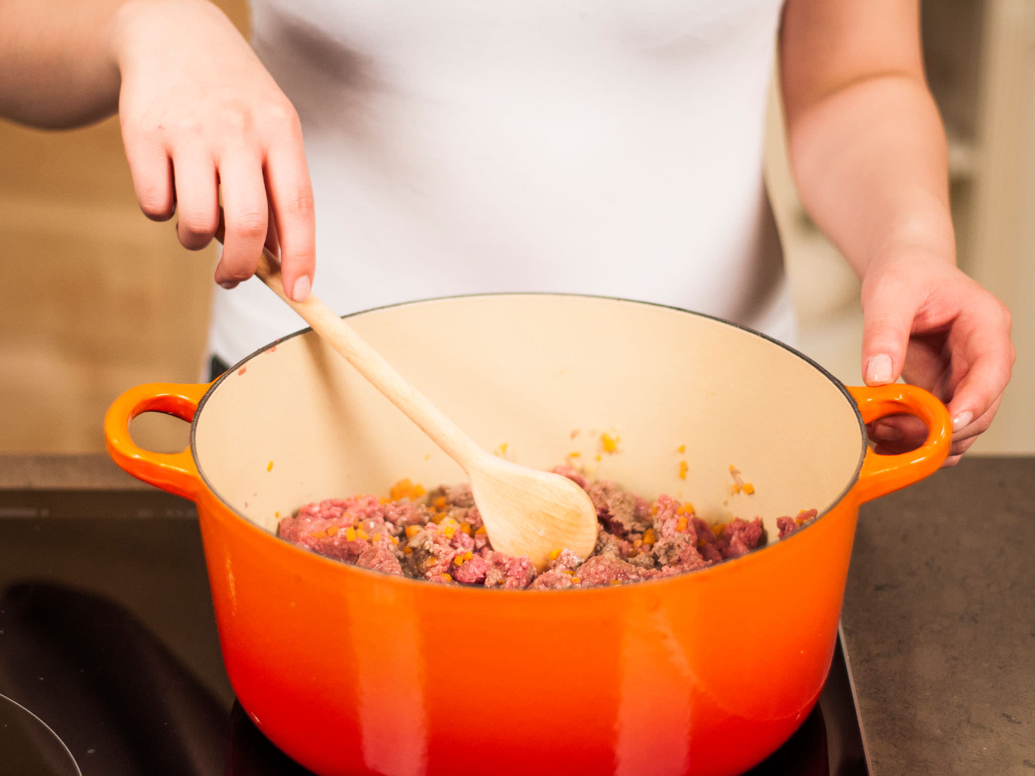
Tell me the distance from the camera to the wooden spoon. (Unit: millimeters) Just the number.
555
